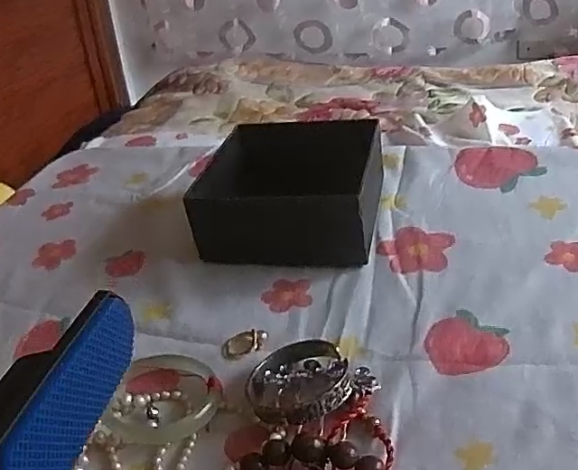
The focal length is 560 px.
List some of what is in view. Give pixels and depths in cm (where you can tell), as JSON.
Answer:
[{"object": "small gold ring", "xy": [243, 343]}, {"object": "silver bracelet", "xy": [304, 379]}, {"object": "open black box", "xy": [288, 191]}, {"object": "strawberry-print bedspread", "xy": [544, 347], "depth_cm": 29.2}, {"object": "pale jade bangle", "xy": [169, 392]}]

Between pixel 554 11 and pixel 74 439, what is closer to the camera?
pixel 74 439

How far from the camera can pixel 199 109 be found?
1.349m

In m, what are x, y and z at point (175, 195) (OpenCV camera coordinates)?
(-0.106, -0.035, 0.513)

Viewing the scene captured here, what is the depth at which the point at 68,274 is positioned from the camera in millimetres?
432

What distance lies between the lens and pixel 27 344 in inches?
14.33

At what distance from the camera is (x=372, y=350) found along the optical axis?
0.321 metres

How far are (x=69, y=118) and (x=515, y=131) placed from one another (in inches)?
42.68

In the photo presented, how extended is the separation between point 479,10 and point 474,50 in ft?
0.553

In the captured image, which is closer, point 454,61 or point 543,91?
point 543,91

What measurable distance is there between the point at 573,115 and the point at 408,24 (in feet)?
3.719

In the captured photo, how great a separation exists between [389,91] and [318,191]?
3.211 ft

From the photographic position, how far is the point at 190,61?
237.9 cm

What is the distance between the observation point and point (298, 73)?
60.04 inches

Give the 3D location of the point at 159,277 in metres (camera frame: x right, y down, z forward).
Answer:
(-0.098, 0.033, 0.413)

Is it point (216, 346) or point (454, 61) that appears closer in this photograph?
point (216, 346)

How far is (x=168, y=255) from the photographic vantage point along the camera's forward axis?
1.424 ft

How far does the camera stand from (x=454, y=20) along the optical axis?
2017 mm
